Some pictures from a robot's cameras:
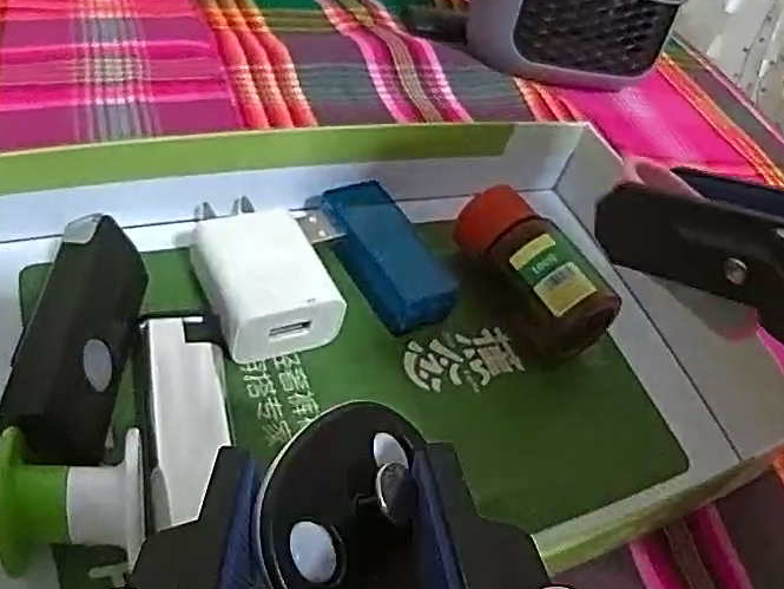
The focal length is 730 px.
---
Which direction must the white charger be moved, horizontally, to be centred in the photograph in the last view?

right

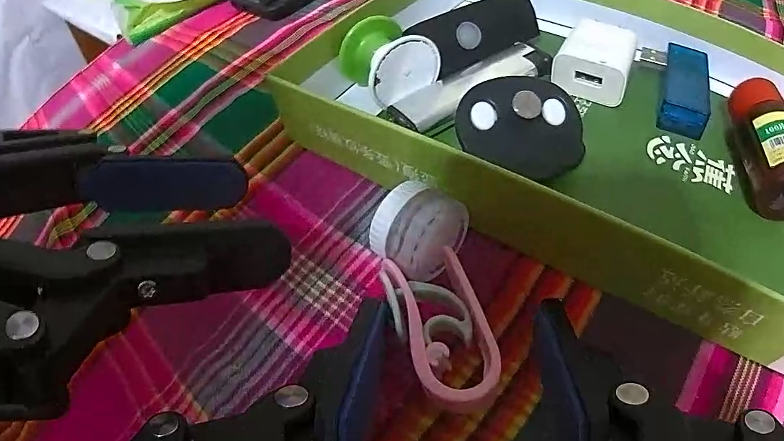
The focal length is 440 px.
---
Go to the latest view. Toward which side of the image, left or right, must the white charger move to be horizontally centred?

left

